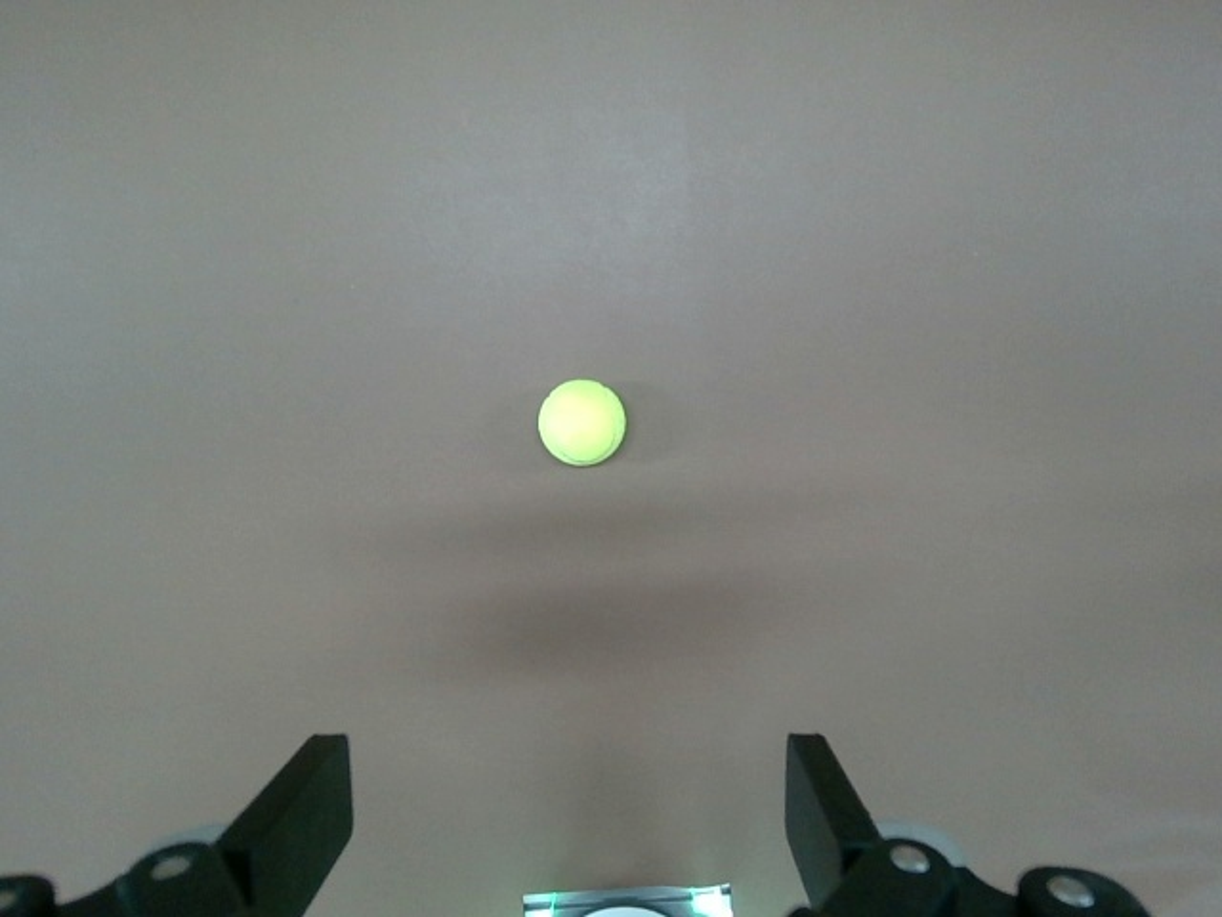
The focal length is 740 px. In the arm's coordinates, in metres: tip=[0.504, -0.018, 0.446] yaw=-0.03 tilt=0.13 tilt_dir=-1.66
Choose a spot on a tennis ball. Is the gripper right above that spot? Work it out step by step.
Tennis ball: pixel (585, 423)
Spot straight below the gripper: (607, 434)
Error right in the picture ~ -0.016 m
Error up in the picture ~ 0.011 m
Picture right, in the arm's axes = (cos(yaw), sin(yaw)) = (cos(-0.03), sin(-0.03)) = (1.000, -0.030)
Picture up, in the arm's axes = (-sin(yaw), cos(yaw)) = (0.030, 1.000)
Move = error right * picture right + error up * picture up = -0.016 * (1.000, -0.030) + 0.011 * (0.030, 1.000) = (-0.016, 0.011) m
New position = tip + move = (0.504, -0.018) + (-0.016, 0.011) = (0.488, -0.007) m
Length of the move = sqrt((-0.016)**2 + 0.011**2) = 0.019 m
Lined up (within 0.02 m)? 0.019 < 0.02, so yes
